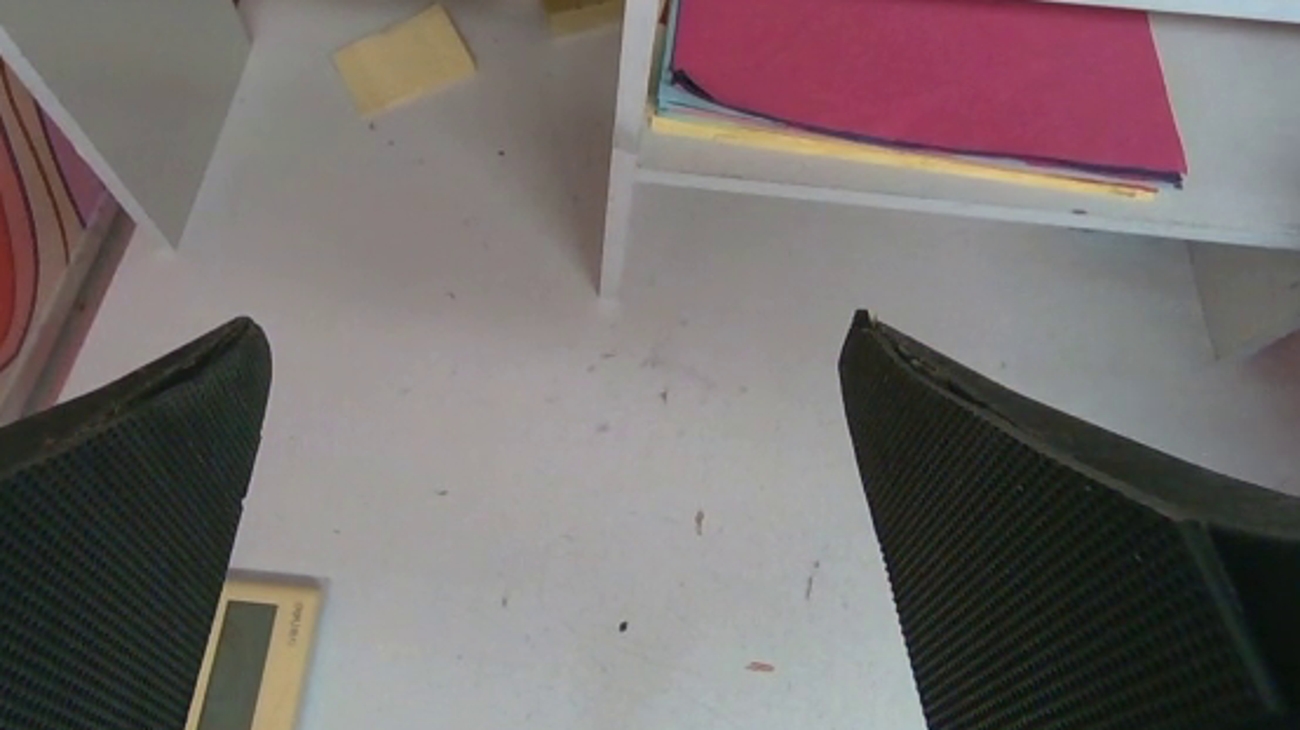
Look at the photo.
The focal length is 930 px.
Q1. what is distance of the yellow note at (404, 64) to the camera
(Unit: centimeters)
A1. 56.3 cm

Q2. Tell me how long the yellow note at (404, 64) is, end to end. (Unit: centimeters)
A2. 7.5 cm

